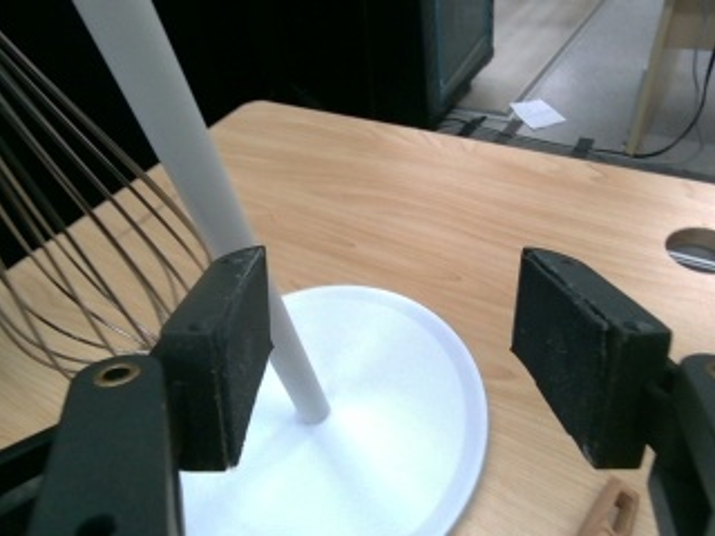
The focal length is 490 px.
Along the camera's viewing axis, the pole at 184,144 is 6.3in out.
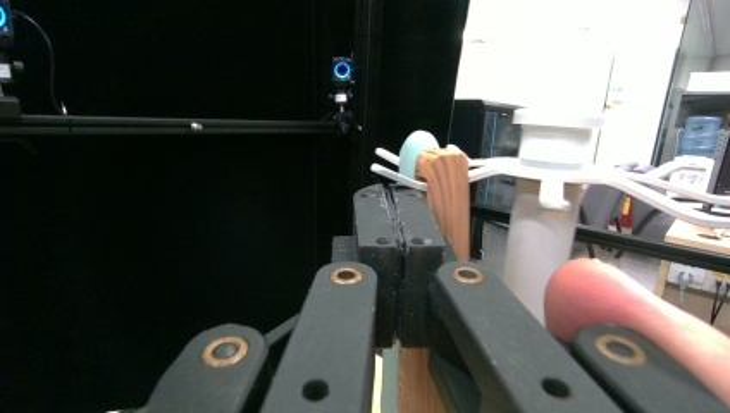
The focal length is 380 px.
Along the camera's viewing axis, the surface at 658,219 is 108.0in out.
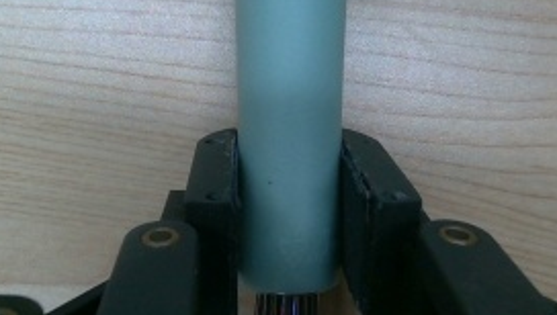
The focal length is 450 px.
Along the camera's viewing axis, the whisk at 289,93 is 3.2in out.
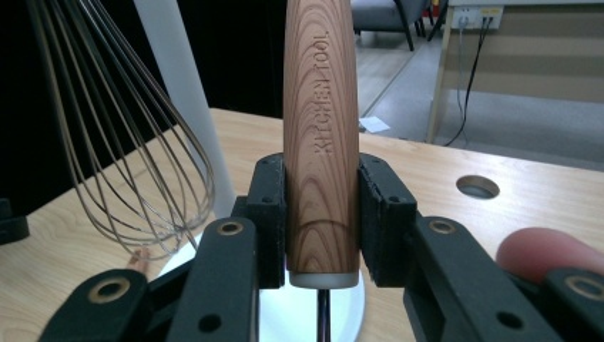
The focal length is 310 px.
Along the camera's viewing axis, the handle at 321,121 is 3.7in out.
